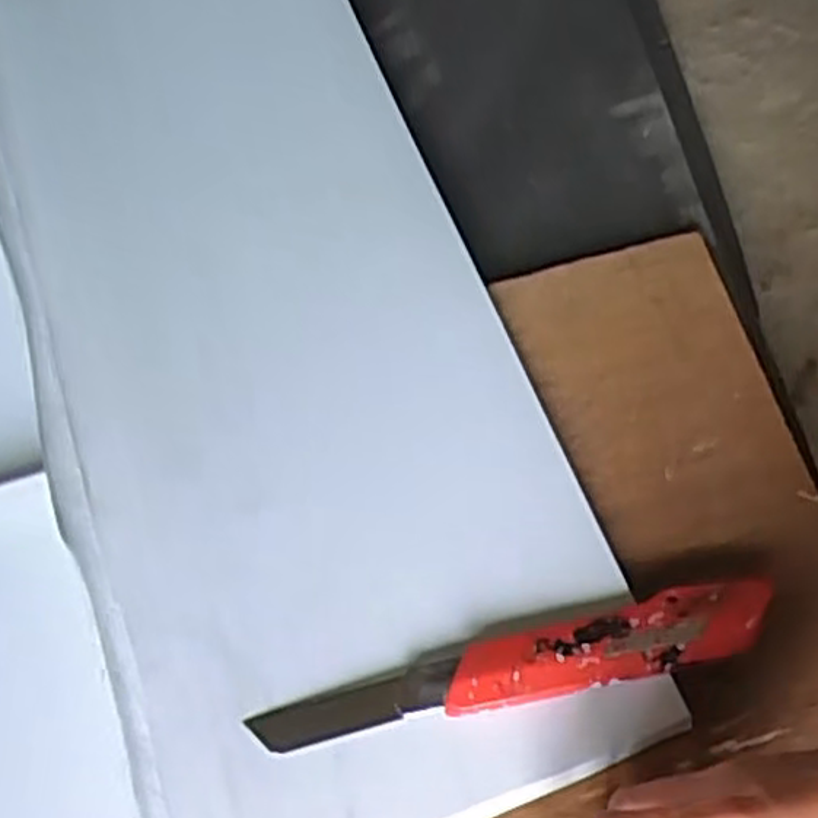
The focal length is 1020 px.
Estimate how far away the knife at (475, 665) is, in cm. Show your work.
Edge pixels: (247, 729), (770, 605)
Actual size across the line of sight ≈ 21.2 cm
Apparent size = √((770 − 247)² + (729 − 605)²) = 537 px
Depth = focal length × actual size ÷ apparent size = 1020 × 21.2 ÷ 537 = 40.3 cm
